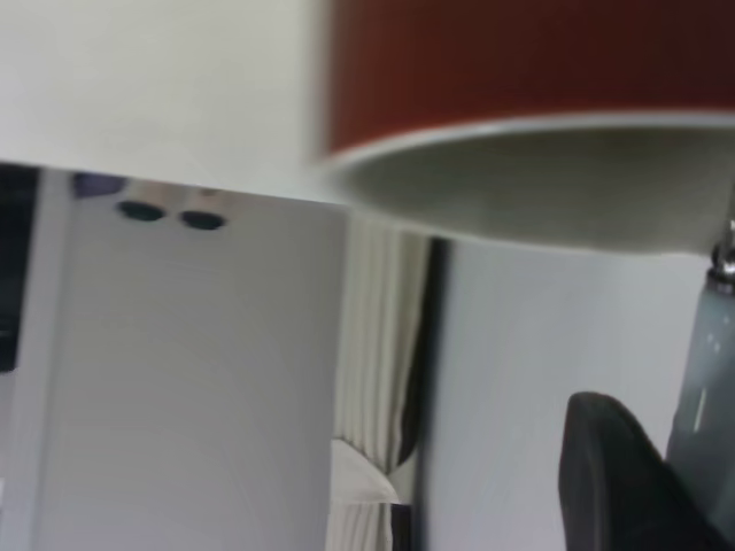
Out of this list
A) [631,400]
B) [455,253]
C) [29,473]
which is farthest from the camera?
[29,473]

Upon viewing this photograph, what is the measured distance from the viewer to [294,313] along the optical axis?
1500 mm

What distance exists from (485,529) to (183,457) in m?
0.76

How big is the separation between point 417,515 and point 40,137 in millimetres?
991

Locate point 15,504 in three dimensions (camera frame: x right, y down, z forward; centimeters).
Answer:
(-74.0, 45.4, 146.0)

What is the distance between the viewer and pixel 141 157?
20.40 inches

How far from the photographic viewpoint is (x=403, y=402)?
1229 millimetres

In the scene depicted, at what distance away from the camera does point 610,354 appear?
664mm

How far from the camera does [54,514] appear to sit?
146.3 centimetres

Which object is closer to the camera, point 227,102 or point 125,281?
point 227,102

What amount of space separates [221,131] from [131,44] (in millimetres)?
122

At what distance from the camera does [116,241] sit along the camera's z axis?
1.49 meters

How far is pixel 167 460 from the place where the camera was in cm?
147.7

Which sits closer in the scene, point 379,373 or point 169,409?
point 379,373

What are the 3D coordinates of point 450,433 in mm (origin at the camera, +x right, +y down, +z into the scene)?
(119, 236, 1114)

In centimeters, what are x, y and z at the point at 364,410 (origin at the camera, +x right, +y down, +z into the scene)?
(-1.9, 22.5, 125.0)

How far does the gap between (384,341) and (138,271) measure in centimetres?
59.2

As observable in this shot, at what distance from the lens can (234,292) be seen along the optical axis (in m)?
1.50

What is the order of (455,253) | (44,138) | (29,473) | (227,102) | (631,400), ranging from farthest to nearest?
1. (29,473)
2. (455,253)
3. (631,400)
4. (44,138)
5. (227,102)

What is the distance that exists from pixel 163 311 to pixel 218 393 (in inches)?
8.20

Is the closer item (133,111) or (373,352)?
(133,111)

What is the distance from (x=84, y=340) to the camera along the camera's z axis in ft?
4.87

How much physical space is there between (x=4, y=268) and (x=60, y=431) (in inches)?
22.13
